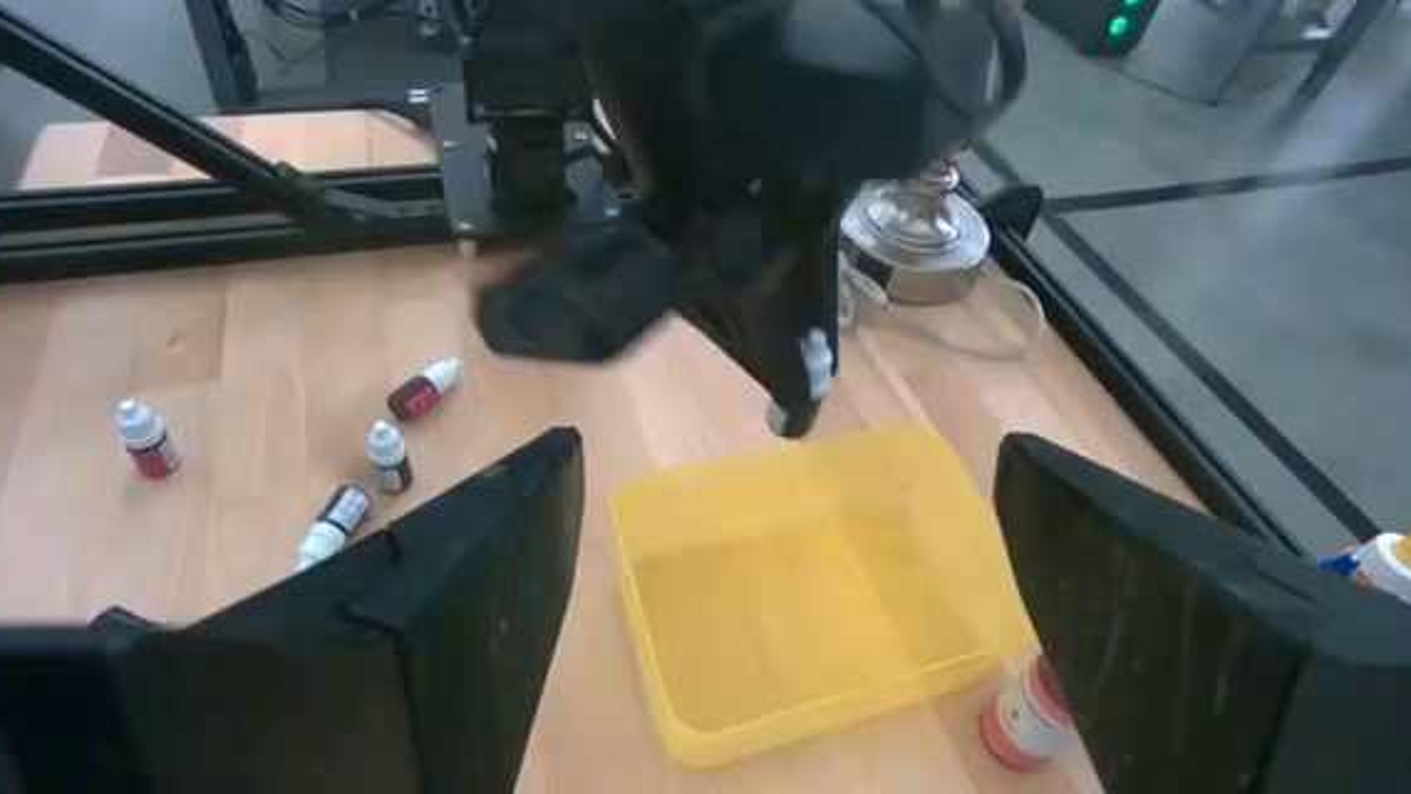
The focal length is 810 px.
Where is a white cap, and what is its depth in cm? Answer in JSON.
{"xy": [388, 447], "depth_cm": 41.8}
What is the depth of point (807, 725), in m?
0.375
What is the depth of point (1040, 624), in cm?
9.5
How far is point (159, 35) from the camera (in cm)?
221.6
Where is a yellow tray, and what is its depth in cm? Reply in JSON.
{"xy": [824, 606], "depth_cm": 42.9}
